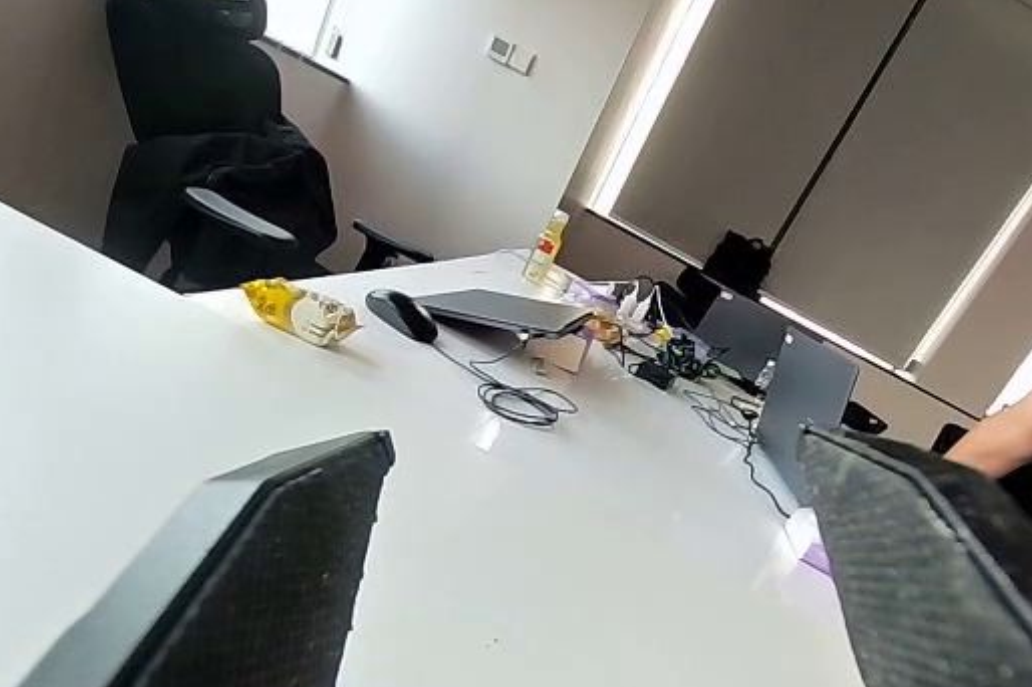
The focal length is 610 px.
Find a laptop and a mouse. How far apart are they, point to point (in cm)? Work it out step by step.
Laptop: at (812, 384), depth ≈ 99.9 cm
Mouse: at (398, 310), depth ≈ 76.4 cm
Offset in the image plane ≈ 61.5 cm
Depth offset = 99.9 − 76.4 = 23.5 cm
Distance = √(offset in the image plane² + depth offset²) = √(61.5² + 23.5²) = 65.8 cm
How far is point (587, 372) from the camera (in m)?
1.042
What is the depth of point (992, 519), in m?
0.063
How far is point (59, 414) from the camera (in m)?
0.355
